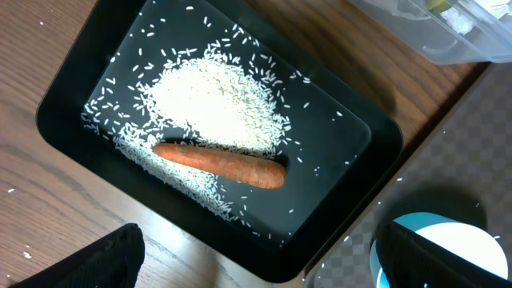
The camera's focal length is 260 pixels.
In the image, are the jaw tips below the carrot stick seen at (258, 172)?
Yes.

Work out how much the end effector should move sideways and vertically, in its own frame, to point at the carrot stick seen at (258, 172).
The gripper should go 0.1 cm right and 5.7 cm down.

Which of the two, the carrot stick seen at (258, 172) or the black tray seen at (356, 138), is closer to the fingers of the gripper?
Go with the carrot stick.

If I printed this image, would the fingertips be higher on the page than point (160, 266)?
Yes.

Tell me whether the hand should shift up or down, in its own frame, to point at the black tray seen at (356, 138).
In the gripper's own frame, the vertical direction toward the black tray seen at (356, 138) is down.

